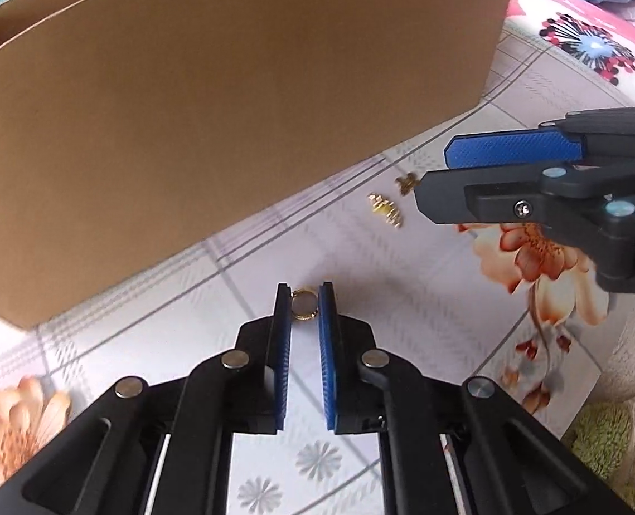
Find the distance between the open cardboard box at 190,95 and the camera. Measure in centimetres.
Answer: 8.6 centimetres
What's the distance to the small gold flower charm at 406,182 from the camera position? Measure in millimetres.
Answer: 161 millimetres
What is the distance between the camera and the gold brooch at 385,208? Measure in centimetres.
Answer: 15.5 centimetres
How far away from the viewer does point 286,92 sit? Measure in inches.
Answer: 4.1 inches
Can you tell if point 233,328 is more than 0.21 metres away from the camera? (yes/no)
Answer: no
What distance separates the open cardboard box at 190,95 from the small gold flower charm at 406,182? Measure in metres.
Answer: 0.111 metres
